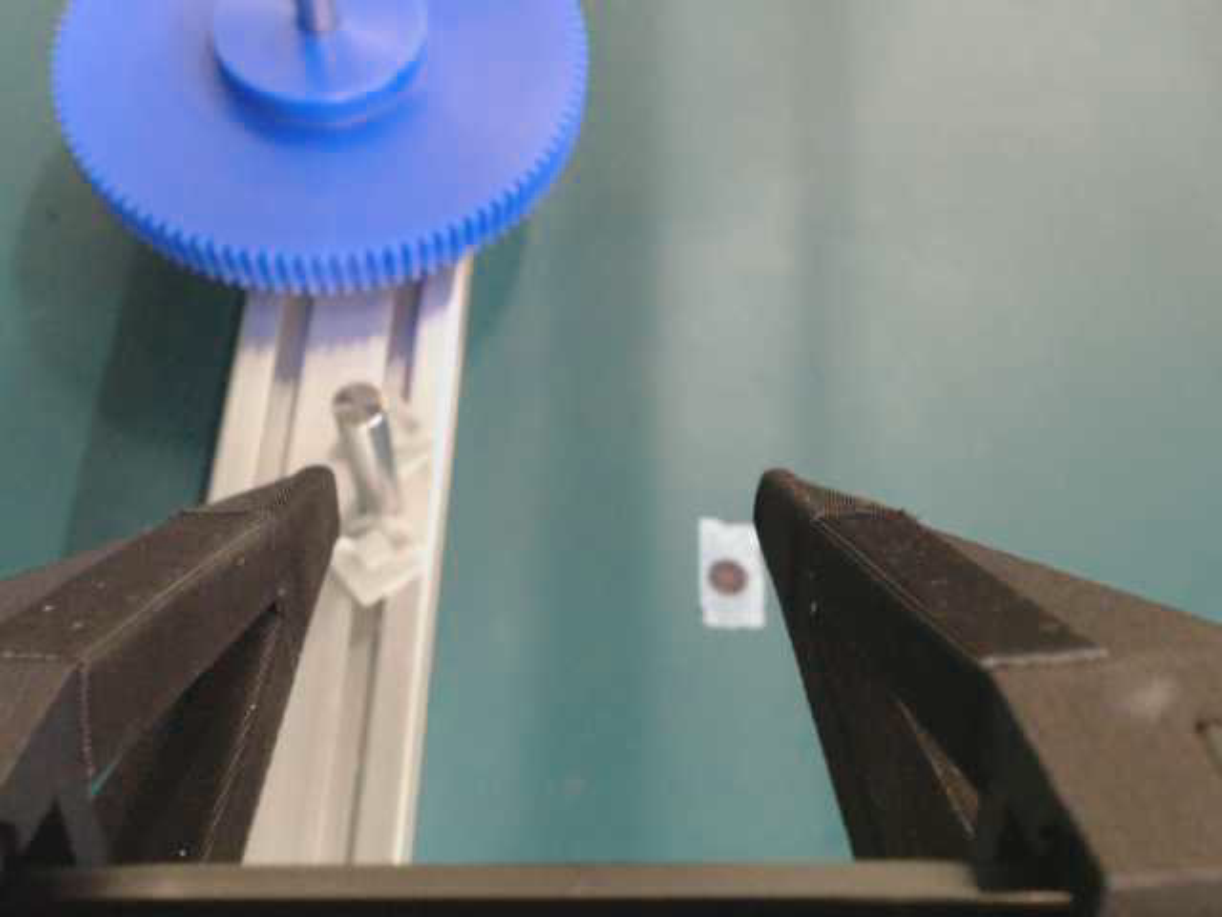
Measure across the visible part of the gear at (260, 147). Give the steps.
Real size ≈ 14.3 cm
Endpoints: (69, 147), (571, 147)
Size in the image = 571 − 69 = 502 px
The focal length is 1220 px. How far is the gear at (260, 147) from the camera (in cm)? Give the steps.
Distance from the camera = focal length × real size / size in the image = 1220 × 14.3 / 502 = 34.8 cm
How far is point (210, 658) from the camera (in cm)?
12.3
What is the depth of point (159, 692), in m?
0.111
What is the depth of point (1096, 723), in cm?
9.0
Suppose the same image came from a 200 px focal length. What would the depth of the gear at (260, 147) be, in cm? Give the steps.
Distance from the camera = focal length × real size / size in the image = 200 × 14.3 / 502 = 5.7 cm
